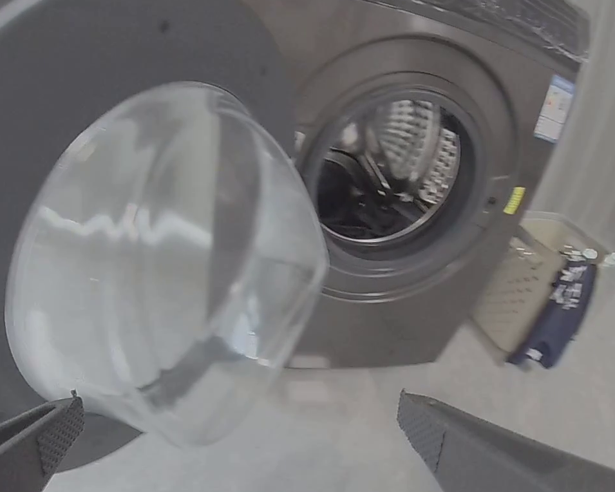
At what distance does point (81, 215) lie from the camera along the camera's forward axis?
0.146 m

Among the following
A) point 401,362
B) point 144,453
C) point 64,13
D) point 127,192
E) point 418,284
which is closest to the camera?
point 64,13

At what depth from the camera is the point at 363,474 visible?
591 mm

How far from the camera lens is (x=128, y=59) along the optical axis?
14.5 cm

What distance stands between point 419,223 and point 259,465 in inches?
22.14

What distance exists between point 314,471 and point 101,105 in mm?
675

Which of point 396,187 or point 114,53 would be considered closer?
point 114,53

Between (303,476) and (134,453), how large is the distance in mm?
317

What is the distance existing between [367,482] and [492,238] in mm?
522

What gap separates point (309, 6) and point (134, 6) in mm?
293

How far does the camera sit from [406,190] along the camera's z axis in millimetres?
897

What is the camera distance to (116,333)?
157 mm

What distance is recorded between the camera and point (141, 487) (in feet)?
1.499

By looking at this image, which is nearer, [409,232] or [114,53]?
[114,53]

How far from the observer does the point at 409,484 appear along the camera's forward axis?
1.929 ft

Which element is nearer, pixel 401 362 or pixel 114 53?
pixel 114 53

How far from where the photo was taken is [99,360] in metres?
0.155

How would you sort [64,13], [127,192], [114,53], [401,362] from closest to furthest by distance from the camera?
[64,13]
[114,53]
[127,192]
[401,362]

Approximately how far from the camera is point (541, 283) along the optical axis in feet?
2.724

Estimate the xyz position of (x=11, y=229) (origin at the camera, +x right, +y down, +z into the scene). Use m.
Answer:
(-0.138, -0.007, 0.118)

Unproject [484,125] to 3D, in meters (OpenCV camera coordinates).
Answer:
(0.292, -0.187, 0.505)

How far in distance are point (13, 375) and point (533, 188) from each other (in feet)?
2.532

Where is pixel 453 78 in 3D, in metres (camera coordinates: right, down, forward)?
(0.222, -0.240, 0.452)
